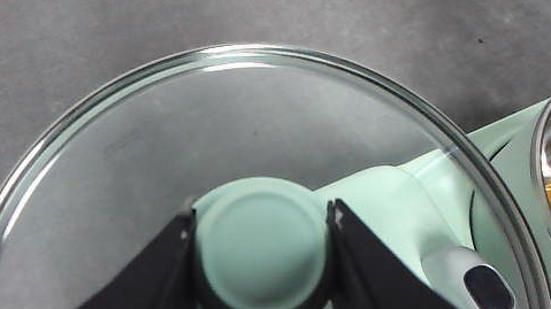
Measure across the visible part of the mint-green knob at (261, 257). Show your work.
Actual size ≈ 2.6 cm
Edges: (196, 257), (328, 257)
Size in pixels = 328 - 196 = 132 px
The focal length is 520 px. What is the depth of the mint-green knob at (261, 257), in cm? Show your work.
Depth = focal length × actual size / size in pixels = 520 × 2.6 / 132 = 10.2 cm
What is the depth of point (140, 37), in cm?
47.1
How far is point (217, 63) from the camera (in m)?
0.17
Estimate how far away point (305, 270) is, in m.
0.10
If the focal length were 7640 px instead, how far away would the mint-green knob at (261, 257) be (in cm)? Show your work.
Depth = focal length × actual size / size in pixels = 7640 × 2.6 / 132 = 150.5 cm
